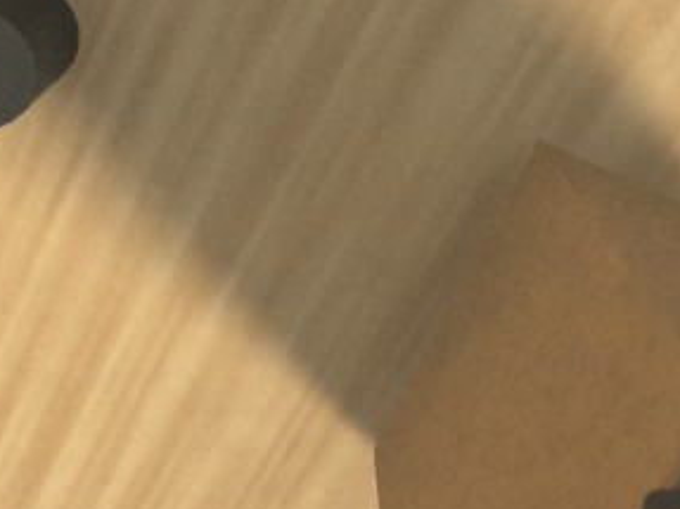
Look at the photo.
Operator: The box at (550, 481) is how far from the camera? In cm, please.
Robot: 12
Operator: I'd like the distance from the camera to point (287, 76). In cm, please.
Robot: 18
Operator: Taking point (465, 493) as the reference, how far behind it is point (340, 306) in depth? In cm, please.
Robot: 4
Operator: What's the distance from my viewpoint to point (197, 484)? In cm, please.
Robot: 21
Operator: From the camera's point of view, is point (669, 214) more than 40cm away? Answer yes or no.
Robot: No
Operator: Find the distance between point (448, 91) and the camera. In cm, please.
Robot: 18
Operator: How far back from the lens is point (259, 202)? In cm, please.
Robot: 19
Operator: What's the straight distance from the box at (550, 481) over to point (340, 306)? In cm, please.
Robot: 8
